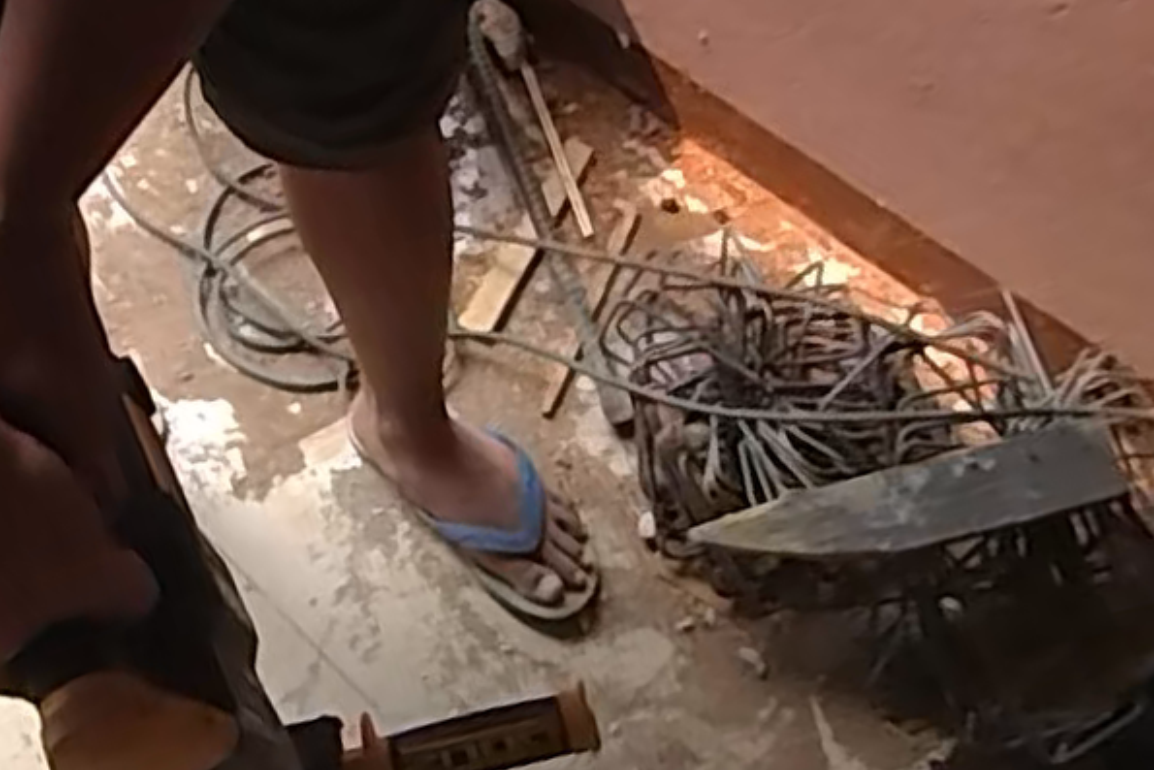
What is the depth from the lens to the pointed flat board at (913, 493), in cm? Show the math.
Edge pixels: (695, 546), (1108, 432)
Physical size across the line of sight ≈ 31.2 cm
Size in pixels = √((1108 - 695)² + (546 - 432)²) = 428 px
Focal length ≈ 1240 px
Distance = focal length · physical size / size in pixels = 1240 · 31.2 / 428 = 90.4 cm
